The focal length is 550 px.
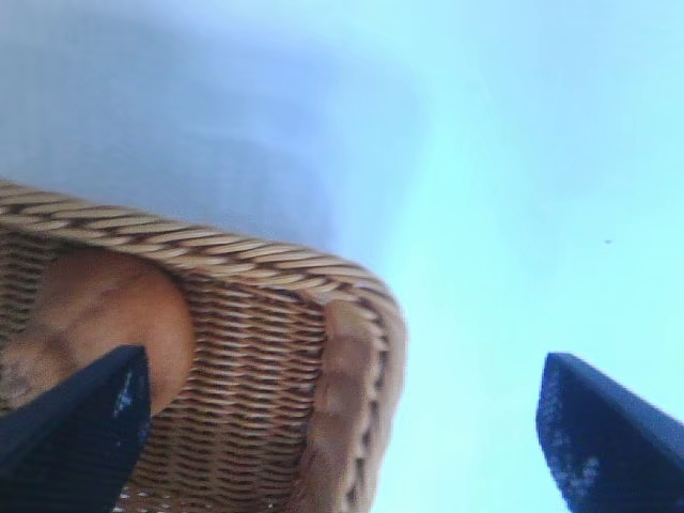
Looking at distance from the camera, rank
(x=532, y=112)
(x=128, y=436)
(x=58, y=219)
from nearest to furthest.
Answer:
(x=128, y=436), (x=58, y=219), (x=532, y=112)

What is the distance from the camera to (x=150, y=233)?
0.207m

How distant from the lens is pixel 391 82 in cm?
28.2

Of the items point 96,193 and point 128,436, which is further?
point 96,193

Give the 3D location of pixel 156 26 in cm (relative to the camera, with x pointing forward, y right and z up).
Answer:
(27.8, -9.5, 11.0)

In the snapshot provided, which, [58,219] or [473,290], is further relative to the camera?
[473,290]

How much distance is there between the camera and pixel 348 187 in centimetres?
28.6

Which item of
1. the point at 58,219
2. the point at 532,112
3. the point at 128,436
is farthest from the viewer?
the point at 532,112

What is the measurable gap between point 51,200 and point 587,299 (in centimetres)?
25.7

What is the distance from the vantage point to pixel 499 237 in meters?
0.289

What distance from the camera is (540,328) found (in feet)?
0.964

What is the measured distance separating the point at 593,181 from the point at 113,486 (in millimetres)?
264

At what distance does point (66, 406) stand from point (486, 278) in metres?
0.235

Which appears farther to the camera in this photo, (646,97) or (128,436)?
(646,97)

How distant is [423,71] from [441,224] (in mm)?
80

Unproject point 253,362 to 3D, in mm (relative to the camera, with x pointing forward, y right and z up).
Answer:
(287, -48, -62)

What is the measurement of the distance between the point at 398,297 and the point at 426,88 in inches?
4.34

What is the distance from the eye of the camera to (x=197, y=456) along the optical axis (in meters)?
0.292

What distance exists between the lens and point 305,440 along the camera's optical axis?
291mm

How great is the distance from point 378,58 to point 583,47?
0.342 ft

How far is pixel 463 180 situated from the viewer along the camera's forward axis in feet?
0.941

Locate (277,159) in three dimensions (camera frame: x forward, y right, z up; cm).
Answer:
(28.4, -3.5, 4.4)

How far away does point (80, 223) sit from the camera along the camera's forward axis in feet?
0.677
